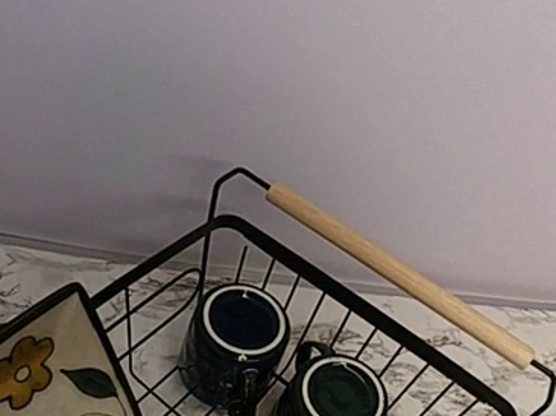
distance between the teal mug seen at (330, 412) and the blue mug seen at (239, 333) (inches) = 3.8
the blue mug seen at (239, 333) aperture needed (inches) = 3.0
